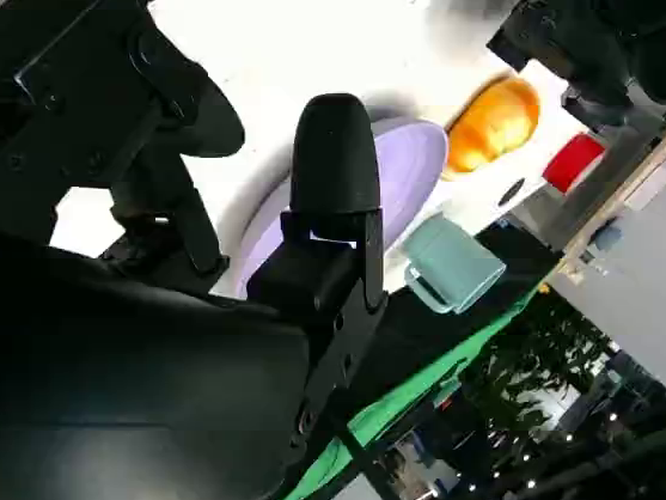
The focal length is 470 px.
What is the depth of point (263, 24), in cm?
19.9
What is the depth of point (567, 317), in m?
3.684
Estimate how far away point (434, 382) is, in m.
1.114
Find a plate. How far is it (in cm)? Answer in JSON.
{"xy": [409, 166], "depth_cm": 38.0}
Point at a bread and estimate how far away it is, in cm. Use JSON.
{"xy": [493, 121], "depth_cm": 37.9}
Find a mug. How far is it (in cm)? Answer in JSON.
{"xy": [452, 266], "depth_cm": 51.8}
